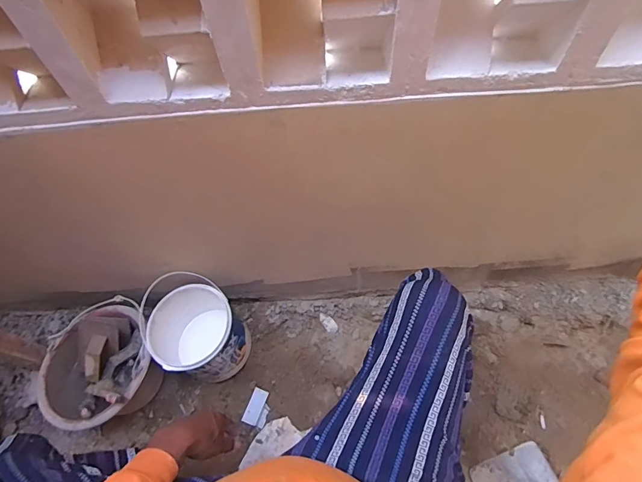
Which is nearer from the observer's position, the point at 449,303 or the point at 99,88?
the point at 99,88

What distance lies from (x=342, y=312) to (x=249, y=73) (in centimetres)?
69.5

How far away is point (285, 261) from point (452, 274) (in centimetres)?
41.3

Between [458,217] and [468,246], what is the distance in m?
0.071

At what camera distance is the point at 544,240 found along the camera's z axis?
2.778 feet

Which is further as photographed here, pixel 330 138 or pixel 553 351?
pixel 553 351

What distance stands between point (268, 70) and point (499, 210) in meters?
0.620

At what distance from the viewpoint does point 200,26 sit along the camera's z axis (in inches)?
16.88

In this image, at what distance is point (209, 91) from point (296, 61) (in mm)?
119

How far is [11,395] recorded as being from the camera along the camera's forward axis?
37.45 inches

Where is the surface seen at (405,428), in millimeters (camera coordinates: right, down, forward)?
(112, 249, 511)

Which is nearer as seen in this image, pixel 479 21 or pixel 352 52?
pixel 479 21

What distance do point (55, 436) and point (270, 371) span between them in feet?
1.656

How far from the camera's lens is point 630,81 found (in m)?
0.477

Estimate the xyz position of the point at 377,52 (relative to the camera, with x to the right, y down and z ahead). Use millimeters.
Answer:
(76, -255, 521)

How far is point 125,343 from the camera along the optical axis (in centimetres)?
89.5

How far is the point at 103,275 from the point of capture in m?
1.125

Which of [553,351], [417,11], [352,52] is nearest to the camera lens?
[417,11]

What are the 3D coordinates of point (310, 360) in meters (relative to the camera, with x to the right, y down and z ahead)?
(-0.027, 0.312, 1.001)

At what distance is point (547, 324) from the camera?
97.6 centimetres

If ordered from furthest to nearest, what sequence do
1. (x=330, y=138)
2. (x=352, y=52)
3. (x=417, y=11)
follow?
(x=330, y=138)
(x=352, y=52)
(x=417, y=11)

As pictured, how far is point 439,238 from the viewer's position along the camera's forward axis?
3.043 feet

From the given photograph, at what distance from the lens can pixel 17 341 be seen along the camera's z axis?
815mm
